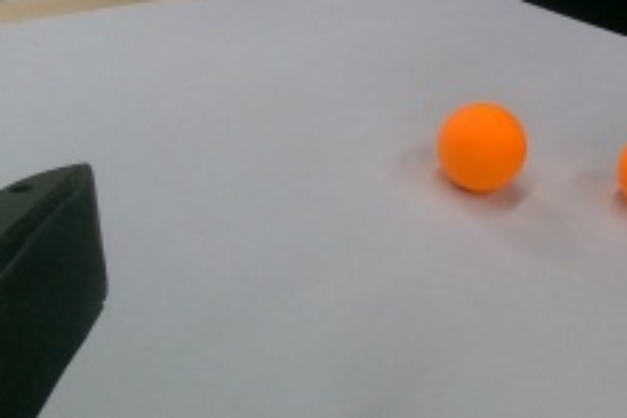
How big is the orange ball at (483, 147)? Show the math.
Real size: about 3.7 cm
Opposite edges: (438, 147), (525, 147)
Size in the image = 525 - 438 = 87 px
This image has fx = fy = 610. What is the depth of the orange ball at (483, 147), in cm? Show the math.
Depth = focal length * real size / size in the image = 610 * 3.7 / 87 = 25.9 cm
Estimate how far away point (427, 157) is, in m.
0.301
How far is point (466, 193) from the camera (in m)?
0.277
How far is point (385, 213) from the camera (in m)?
0.258
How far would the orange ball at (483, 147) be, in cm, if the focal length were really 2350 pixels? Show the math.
Depth = focal length * real size / size in the image = 2350 * 3.7 / 87 = 99.9 cm
